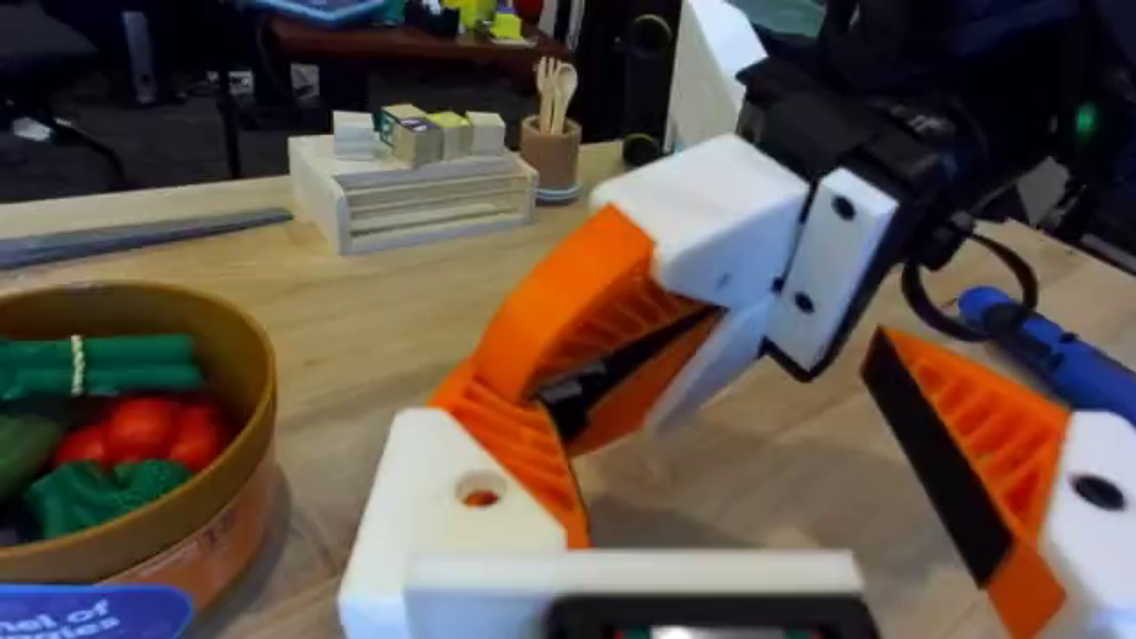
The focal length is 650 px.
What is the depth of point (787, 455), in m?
0.415
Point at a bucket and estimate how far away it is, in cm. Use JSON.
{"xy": [249, 384], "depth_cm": 29.2}
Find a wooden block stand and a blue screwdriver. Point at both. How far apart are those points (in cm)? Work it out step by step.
Wooden block stand: at (418, 187), depth ~ 53.5 cm
Blue screwdriver: at (1049, 347), depth ~ 53.2 cm
Offset across the image ~ 53.7 cm
Depth offset = 53.5 - 53.2 = 0.3 cm
Straight-line distance = sqrt(offset across the image**2 + depth offset**2) = sqrt(53.7**2 + 0.3**2) = 53.7 cm
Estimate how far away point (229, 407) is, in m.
0.306
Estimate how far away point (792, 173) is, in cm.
17.7
